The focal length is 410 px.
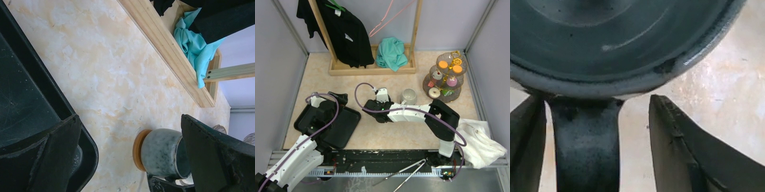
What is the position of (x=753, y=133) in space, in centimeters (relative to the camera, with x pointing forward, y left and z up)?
(20.7, -5.6, -1.7)

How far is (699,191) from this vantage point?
3.16 inches

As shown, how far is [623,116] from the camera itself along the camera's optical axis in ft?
0.637

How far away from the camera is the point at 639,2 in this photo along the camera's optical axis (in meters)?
0.151

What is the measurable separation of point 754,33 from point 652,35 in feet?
0.288

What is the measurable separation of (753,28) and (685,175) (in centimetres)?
12.5

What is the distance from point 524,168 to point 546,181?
92 millimetres

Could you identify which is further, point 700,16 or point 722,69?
point 722,69

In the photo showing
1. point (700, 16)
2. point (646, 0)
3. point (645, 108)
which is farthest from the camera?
point (645, 108)

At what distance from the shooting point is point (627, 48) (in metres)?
0.132

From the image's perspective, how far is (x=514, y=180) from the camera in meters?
0.095

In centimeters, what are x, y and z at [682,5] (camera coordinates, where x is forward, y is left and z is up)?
(12.3, -1.4, 2.7)

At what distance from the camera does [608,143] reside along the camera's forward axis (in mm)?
107

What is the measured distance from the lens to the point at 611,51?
13.4cm

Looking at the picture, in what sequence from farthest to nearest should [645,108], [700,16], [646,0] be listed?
[645,108] > [646,0] > [700,16]

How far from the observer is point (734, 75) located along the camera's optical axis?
200 millimetres

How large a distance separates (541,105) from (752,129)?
4.48 inches

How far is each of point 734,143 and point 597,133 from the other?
0.116 metres

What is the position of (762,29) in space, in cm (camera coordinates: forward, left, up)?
(19.7, -5.9, 3.2)

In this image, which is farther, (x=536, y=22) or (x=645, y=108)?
(x=645, y=108)

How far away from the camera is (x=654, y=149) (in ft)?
0.459

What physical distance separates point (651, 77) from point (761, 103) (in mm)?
122
